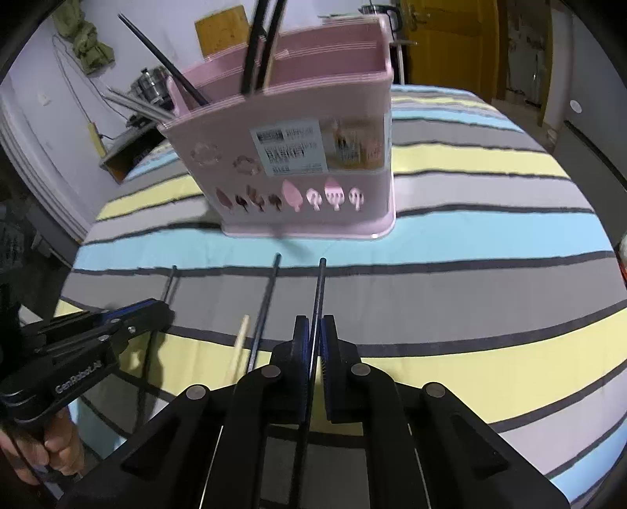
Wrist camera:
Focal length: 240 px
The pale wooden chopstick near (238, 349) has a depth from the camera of 14.1 centimeters.
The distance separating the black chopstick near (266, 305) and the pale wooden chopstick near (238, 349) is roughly 3.4 centimeters.
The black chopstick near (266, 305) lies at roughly 15.4 centimeters from the camera.
